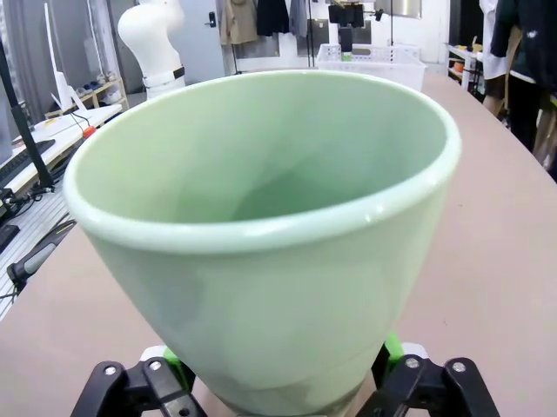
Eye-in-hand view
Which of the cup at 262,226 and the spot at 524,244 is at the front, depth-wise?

cup at 262,226

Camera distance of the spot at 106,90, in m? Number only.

2.683

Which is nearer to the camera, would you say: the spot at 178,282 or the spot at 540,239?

spot at 178,282

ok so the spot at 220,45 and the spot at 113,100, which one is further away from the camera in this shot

spot at 220,45

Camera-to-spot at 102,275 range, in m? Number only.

0.249

